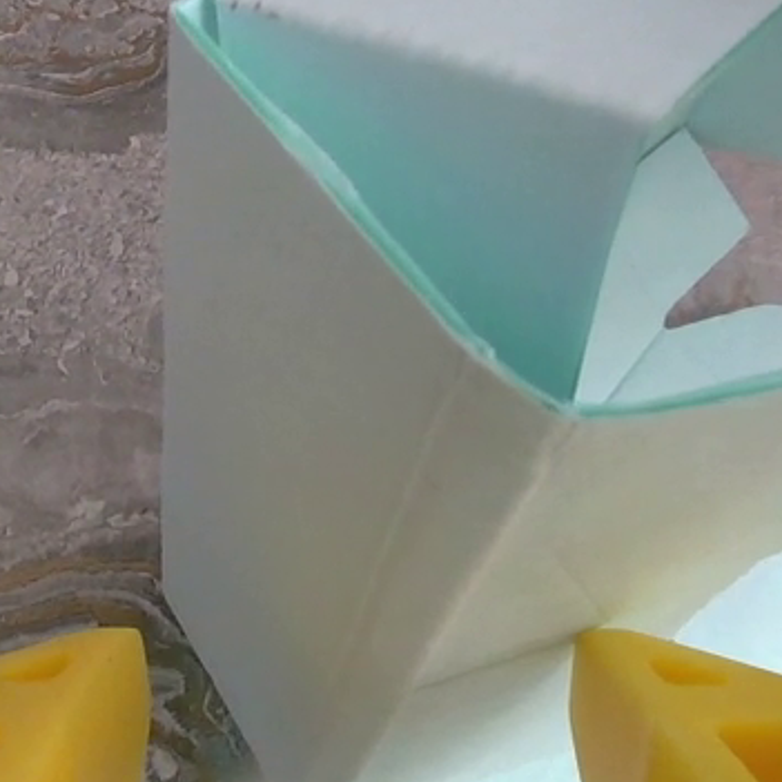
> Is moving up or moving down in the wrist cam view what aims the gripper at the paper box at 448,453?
Up
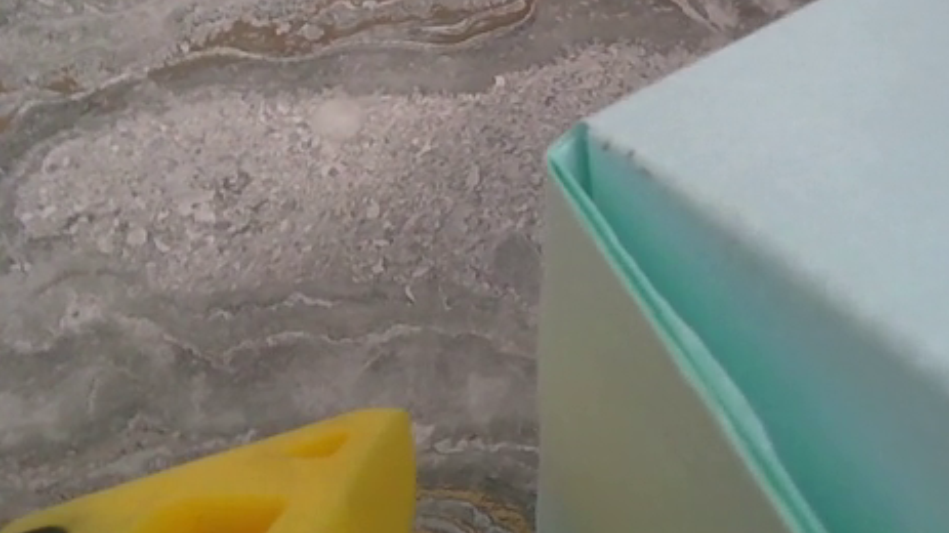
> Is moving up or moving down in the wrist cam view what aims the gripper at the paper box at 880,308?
Up
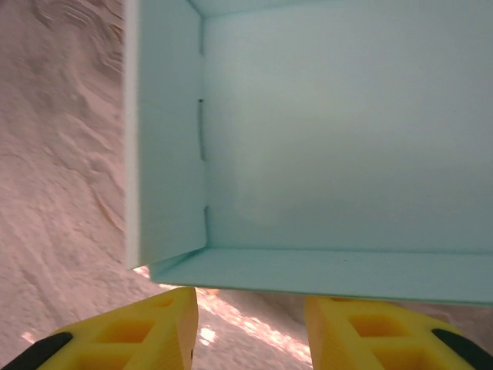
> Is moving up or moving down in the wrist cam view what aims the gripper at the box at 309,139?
Up
